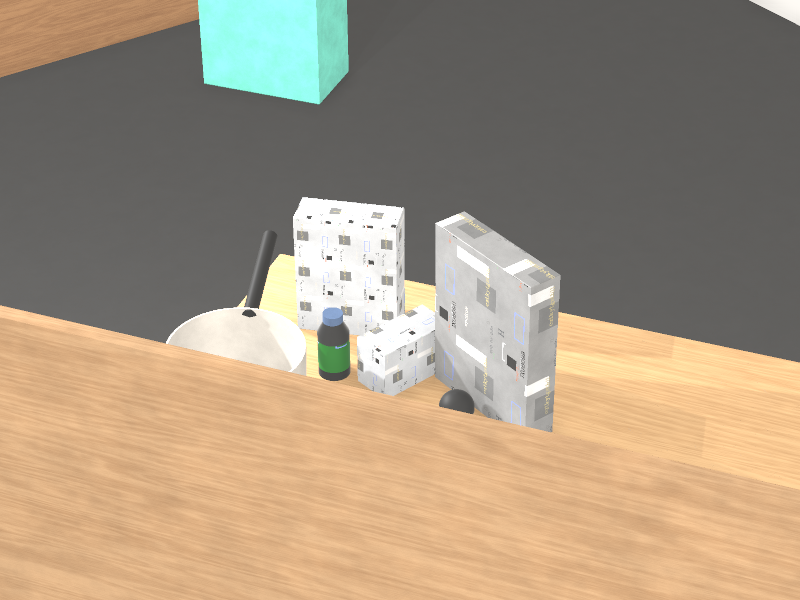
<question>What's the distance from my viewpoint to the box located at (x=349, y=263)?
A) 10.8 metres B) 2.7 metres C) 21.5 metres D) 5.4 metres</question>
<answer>B</answer>
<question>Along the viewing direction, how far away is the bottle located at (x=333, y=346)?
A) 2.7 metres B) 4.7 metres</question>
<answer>A</answer>
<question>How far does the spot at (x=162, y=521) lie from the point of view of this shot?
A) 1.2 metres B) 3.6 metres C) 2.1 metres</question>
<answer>C</answer>
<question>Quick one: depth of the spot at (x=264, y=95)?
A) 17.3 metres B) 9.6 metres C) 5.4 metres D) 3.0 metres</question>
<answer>C</answer>
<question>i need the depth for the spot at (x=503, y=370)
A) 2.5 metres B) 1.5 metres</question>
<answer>A</answer>
